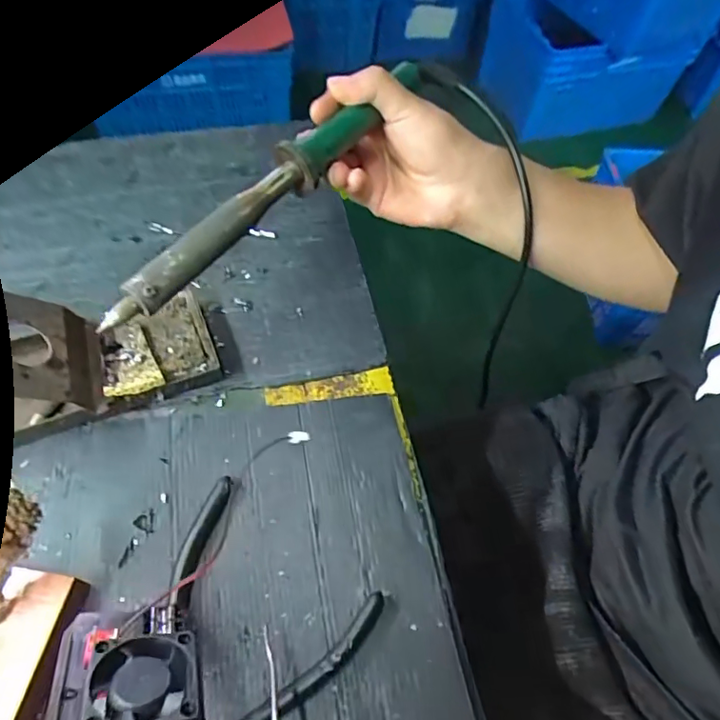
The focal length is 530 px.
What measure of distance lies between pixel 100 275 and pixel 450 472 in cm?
32.1

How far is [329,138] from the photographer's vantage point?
325 millimetres

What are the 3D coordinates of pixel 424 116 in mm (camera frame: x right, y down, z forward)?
(39, -149, 324)

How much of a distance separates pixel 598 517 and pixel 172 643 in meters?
0.298

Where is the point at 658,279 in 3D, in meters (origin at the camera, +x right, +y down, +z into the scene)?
(0.230, -0.062, 0.410)

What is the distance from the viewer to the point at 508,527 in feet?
1.375

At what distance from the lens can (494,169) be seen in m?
0.343

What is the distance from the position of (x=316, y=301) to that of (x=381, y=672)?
0.826 feet

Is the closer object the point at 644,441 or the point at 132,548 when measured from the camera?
the point at 132,548

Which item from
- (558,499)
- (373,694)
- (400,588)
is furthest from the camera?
(558,499)

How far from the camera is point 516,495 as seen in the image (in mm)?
406

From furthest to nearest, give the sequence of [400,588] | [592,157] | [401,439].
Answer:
[592,157]
[401,439]
[400,588]

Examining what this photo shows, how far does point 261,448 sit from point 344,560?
0.285 feet

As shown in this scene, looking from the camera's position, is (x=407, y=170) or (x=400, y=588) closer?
(x=400, y=588)

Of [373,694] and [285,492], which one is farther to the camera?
[285,492]

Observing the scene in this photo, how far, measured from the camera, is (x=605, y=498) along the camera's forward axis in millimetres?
387

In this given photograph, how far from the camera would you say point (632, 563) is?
344mm

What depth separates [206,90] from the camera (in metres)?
1.545

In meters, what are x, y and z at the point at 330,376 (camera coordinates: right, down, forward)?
(-0.021, 0.012, 0.376)

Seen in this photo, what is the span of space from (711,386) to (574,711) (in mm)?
222

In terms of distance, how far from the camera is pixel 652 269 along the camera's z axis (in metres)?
0.403

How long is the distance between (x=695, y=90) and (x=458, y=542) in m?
1.774

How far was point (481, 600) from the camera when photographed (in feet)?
1.295
